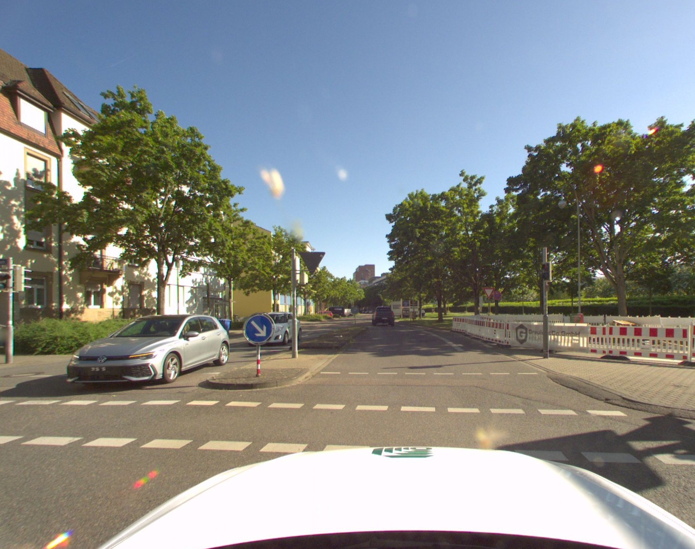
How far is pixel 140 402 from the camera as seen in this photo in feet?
20.7

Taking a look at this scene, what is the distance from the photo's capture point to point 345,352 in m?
12.5

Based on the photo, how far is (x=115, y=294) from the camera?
29.8m

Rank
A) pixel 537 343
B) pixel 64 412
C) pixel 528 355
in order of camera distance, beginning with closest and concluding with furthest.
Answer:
1. pixel 64 412
2. pixel 528 355
3. pixel 537 343

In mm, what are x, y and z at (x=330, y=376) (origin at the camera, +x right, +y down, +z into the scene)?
(-331, 2279, 8281)

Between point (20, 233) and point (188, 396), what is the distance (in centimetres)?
2301

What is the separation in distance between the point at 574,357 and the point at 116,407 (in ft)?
37.0

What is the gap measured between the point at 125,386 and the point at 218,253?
2066 centimetres

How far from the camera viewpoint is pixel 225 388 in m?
7.28

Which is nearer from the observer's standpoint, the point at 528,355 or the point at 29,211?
the point at 528,355

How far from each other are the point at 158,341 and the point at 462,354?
28.3 feet

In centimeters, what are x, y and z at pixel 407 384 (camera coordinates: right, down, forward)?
(126, 220, 718)

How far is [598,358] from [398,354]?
6225 millimetres

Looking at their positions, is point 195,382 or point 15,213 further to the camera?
point 15,213

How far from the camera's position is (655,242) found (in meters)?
19.5

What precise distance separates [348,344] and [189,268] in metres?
22.2

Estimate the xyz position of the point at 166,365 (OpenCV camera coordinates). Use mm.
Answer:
(-3690, 1899, 8143)

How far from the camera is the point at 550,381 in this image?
701 centimetres

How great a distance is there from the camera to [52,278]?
25.1 metres

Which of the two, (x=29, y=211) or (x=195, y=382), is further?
(x=29, y=211)

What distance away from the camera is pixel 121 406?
244 inches

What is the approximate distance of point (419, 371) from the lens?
875 cm

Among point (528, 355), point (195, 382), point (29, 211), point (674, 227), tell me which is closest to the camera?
point (195, 382)
